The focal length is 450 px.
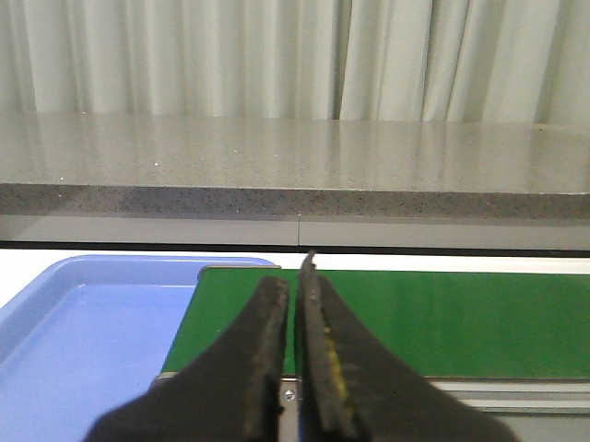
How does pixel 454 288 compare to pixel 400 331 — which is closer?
pixel 400 331

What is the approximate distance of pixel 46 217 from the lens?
2.017ft

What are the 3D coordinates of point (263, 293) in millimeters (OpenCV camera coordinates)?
(-7, 20, 100)

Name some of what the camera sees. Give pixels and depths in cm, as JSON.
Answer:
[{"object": "blue tray", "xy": [83, 341], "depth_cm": 43.6}]

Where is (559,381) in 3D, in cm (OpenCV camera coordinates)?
(17.4, 11.9, 30.3)

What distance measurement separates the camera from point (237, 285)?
0.410 metres

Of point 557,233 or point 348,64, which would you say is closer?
point 557,233

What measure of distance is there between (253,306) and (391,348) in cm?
26.4

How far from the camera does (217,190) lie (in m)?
0.594

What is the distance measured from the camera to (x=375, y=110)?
1.035m

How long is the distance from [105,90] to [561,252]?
96.3cm

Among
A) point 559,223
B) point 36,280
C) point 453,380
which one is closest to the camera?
point 453,380

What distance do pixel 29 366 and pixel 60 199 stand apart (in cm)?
26.2

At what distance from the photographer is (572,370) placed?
0.310m

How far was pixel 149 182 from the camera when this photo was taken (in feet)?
1.980

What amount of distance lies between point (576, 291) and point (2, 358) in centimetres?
50.9

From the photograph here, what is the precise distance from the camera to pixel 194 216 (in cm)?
61.1

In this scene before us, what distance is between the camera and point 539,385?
0.995 ft
